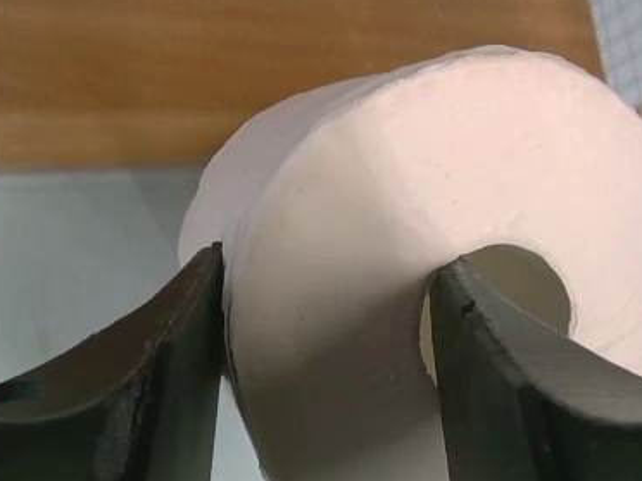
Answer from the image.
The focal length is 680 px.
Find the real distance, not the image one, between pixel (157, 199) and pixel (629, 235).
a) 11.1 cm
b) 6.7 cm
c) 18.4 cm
c
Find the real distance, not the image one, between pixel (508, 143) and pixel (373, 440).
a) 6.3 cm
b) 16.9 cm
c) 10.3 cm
a
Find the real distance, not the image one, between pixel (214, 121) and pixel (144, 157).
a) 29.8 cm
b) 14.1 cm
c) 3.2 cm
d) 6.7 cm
c
